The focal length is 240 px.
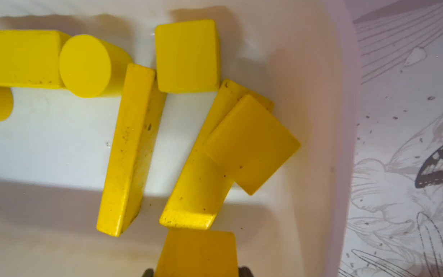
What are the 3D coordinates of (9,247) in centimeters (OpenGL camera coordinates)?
(-14.9, -7.1, -15.4)

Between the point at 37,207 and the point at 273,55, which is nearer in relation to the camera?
the point at 273,55

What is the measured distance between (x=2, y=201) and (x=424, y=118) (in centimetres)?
28.2

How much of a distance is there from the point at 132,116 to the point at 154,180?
49 mm

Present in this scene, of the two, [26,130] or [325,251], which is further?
[26,130]

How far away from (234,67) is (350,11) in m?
0.067

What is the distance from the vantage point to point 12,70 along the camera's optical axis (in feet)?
0.405

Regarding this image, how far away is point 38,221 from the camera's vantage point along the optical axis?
16.6cm

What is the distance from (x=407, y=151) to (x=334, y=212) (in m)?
0.090

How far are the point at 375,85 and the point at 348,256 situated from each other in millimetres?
97

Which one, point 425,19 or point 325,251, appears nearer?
point 325,251

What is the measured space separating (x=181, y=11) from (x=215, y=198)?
0.312ft

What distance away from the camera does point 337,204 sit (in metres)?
0.090

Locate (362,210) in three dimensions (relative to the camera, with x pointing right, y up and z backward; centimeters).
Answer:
(8.4, -4.0, -15.6)

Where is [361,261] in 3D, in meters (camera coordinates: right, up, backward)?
(0.086, -0.071, -0.160)

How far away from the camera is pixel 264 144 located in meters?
0.109

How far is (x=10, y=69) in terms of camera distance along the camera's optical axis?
0.405 feet

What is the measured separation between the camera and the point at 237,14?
0.394ft

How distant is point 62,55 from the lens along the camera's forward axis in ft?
0.395

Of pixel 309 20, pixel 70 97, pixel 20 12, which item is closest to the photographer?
pixel 309 20

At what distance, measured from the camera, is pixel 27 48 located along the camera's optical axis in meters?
0.122

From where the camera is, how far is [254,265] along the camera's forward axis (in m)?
0.142

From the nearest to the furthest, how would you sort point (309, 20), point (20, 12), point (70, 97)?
1. point (309, 20)
2. point (20, 12)
3. point (70, 97)
